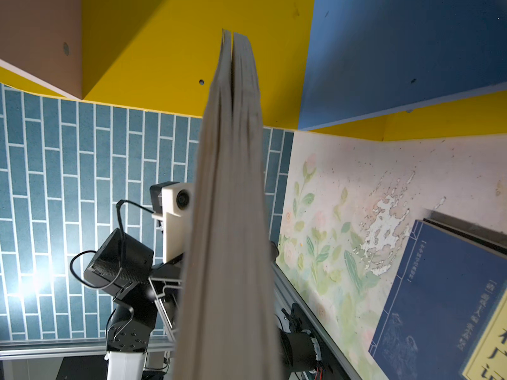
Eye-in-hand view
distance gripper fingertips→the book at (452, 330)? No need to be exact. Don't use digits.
Twenty-five centimetres.

